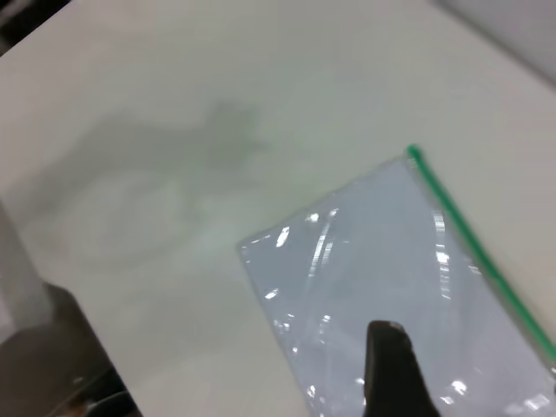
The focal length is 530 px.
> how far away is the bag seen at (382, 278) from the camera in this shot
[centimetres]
~56.4 cm.
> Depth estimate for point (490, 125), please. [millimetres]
~590 mm.
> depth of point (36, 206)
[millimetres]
~726 mm.
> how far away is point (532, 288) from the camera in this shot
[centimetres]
~52.2 cm.
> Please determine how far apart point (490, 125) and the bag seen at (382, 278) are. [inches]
~8.2 in.
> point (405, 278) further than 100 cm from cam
No.
